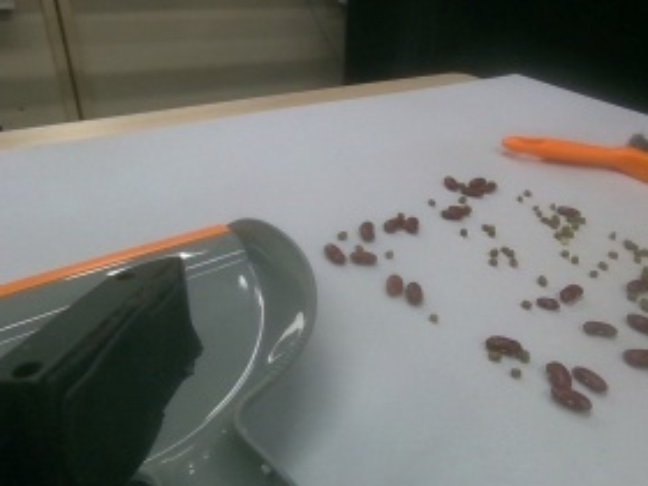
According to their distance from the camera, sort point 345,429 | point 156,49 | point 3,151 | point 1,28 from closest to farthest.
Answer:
point 345,429
point 3,151
point 1,28
point 156,49

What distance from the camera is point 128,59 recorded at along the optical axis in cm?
143.1

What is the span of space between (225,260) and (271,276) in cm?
3.0

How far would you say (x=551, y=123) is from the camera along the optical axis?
0.52m

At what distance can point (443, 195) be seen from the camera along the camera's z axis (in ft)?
1.16

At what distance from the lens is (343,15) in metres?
1.72

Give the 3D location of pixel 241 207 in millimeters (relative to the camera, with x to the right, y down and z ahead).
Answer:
(-51, -23, 324)

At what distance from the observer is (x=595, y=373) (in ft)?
0.69

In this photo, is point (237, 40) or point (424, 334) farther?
point (237, 40)

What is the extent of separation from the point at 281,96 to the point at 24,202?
32.8 cm

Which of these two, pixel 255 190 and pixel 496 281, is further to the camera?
pixel 255 190

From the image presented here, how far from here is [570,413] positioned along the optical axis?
0.633 feet

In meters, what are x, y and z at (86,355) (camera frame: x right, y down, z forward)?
(-0.030, 0.014, 0.067)

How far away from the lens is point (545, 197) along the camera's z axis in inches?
14.08

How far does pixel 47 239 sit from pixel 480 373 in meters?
0.23

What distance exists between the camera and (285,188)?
35.0cm

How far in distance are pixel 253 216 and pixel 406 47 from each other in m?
1.32

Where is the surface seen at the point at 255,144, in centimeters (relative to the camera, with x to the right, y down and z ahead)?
(-5.4, -7.9, 41.3)

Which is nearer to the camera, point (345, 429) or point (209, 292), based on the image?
point (345, 429)

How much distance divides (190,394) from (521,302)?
0.16m

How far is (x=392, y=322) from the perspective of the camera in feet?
0.78

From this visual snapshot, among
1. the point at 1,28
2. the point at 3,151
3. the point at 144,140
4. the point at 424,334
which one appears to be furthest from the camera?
the point at 1,28

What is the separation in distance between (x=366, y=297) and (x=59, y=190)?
8.30 inches
